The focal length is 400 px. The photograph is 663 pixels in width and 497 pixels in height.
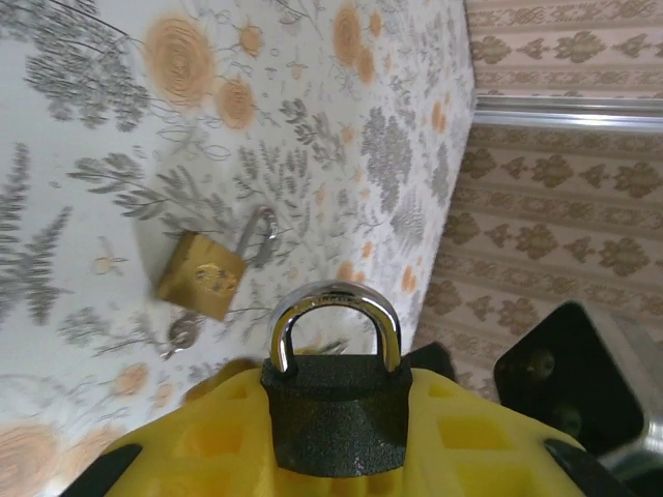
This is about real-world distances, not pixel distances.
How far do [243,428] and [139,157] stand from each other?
15.7 cm

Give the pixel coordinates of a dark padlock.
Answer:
(334, 419)

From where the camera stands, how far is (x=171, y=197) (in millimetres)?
207

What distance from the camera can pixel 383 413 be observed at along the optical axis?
0.08 metres

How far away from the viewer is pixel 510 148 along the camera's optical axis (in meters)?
0.80

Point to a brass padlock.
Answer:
(203, 274)

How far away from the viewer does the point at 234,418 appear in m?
0.07

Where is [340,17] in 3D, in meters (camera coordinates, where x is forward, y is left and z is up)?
(0.310, -0.004, 0.180)

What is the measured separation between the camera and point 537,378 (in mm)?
125

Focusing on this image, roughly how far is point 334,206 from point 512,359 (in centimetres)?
24.6

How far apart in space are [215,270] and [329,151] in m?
0.16

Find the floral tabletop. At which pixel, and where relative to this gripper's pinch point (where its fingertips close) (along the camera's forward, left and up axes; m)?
[93,145], offset (0.074, 0.103, 0.078)

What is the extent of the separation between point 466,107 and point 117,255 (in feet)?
2.25

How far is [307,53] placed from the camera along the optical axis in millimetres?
283

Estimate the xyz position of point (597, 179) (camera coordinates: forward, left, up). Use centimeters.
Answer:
(72.0, -47.2, 12.5)

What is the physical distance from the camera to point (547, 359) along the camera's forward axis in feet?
0.40

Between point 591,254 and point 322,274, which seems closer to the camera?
point 322,274

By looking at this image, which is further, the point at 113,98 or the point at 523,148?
the point at 523,148

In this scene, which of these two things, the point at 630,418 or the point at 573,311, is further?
the point at 573,311

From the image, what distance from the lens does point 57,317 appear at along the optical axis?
6.63 inches
